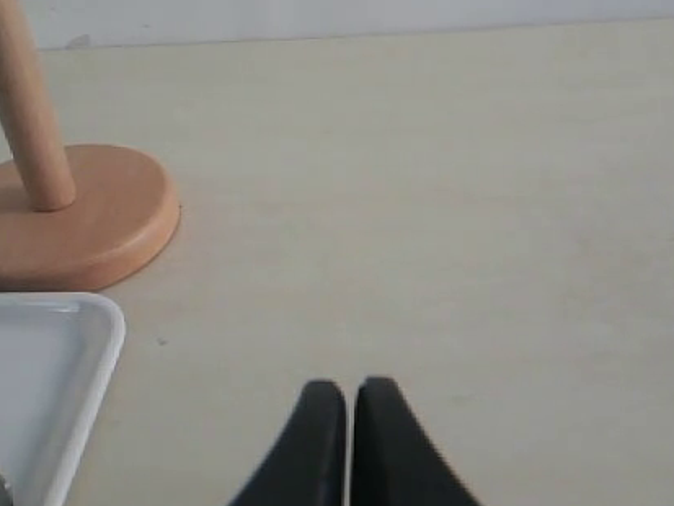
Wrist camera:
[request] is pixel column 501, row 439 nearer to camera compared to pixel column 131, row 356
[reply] Yes
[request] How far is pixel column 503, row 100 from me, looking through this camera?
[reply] 21.9 inches
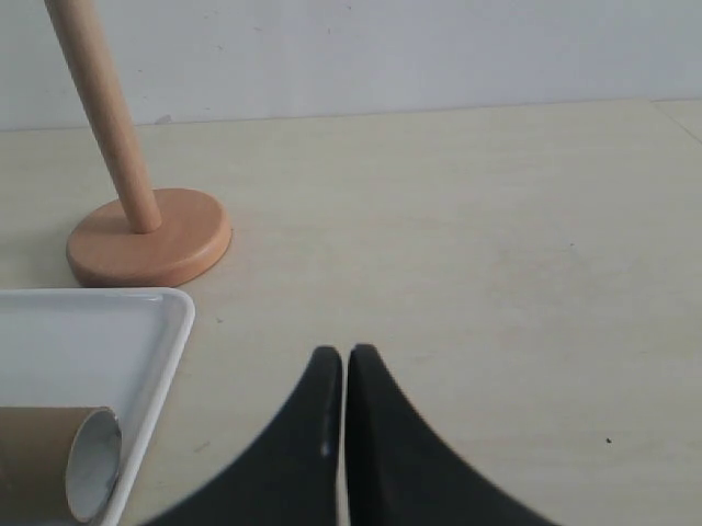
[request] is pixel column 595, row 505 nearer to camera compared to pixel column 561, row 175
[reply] Yes
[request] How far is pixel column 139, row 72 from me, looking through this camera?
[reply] 24.8 inches
